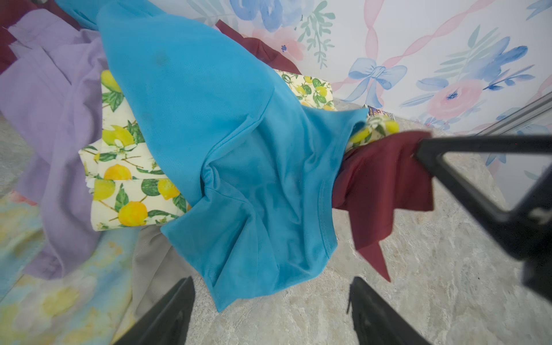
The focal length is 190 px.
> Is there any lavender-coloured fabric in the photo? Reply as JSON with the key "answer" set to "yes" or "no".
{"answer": "yes"}
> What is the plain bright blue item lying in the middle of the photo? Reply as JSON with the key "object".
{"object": "cloth"}
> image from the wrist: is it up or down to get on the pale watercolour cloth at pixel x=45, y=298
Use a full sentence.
For pointing at the pale watercolour cloth at pixel x=45, y=298, the required shift in the wrist image is down.
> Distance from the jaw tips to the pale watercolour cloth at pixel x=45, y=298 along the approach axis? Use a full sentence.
Along the tool axis, the pale watercolour cloth at pixel x=45, y=298 sits beyond the tool tip by 52 millimeters.
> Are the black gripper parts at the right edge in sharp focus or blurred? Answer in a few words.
Blurred, out of focus
